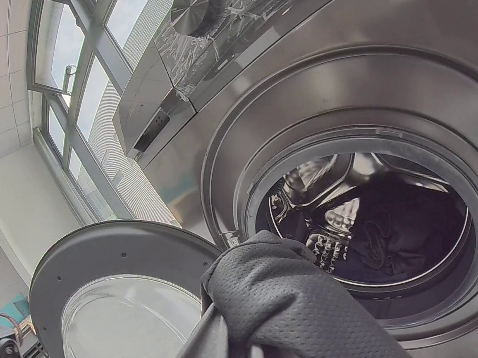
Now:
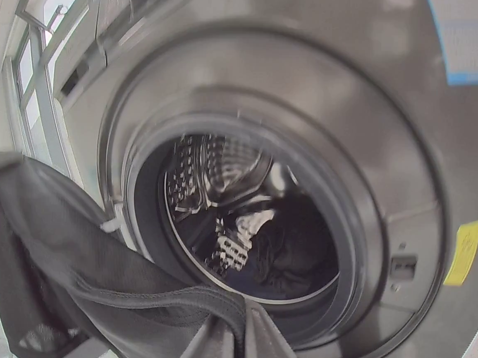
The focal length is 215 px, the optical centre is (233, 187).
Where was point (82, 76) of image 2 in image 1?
[162, 128]
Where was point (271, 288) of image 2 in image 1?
[390, 271]
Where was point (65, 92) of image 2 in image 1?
[142, 148]
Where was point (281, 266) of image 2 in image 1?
[396, 249]
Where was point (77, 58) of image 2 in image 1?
[150, 112]
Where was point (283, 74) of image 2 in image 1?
[407, 85]
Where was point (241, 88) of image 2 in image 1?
[367, 104]
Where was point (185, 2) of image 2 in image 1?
[282, 30]
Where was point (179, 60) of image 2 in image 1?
[289, 89]
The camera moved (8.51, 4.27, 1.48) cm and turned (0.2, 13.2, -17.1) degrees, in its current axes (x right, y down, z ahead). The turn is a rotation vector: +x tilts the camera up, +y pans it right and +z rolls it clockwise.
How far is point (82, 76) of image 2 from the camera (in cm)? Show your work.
Match in image 1: (162, 128)
Lens distortion: too large to triangulate
Depth ≈ 25.7 cm
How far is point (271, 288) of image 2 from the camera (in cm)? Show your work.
Match in image 1: (390, 271)
Lens distortion: too large to triangulate
Depth ≈ 35.5 cm
